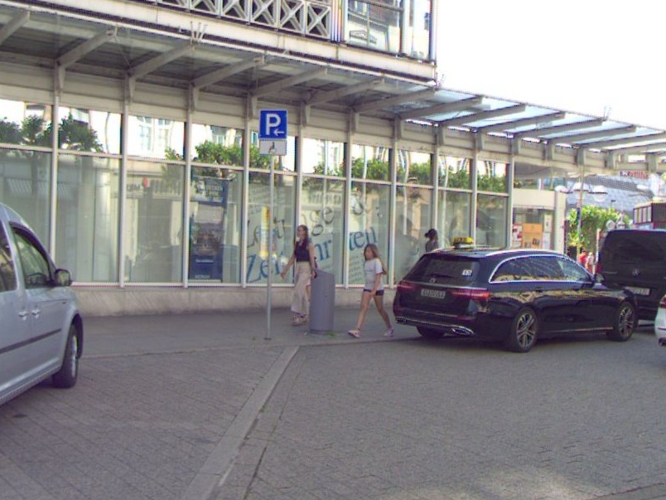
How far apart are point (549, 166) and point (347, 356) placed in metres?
14.5

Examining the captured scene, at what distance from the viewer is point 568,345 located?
1275 centimetres

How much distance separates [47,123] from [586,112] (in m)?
12.0

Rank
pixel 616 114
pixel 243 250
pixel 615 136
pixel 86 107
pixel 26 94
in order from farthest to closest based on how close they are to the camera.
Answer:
pixel 615 136 > pixel 616 114 > pixel 243 250 > pixel 86 107 > pixel 26 94

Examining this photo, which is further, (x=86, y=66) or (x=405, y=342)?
(x=86, y=66)

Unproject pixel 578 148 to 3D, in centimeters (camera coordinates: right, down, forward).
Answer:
(636, -256, 2245)

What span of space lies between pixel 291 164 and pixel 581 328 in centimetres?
625

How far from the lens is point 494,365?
1059cm

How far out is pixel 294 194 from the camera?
16.7 m

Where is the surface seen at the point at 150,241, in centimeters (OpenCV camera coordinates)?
(-369, -16, 1607)

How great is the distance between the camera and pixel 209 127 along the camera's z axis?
15.8m

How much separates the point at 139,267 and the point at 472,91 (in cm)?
740

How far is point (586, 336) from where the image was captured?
13877mm

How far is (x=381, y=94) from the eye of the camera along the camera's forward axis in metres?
16.7

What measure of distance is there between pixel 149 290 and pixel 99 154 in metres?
2.87

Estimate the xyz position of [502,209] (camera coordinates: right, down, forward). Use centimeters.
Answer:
(414, -97, 2097)

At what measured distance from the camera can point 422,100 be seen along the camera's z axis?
1758 centimetres

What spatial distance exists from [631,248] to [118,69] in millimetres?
9901

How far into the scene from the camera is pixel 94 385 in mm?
7765

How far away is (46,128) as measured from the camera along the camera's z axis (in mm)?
13370

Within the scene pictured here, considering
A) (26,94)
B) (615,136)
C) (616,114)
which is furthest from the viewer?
(615,136)

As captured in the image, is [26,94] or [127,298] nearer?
[26,94]
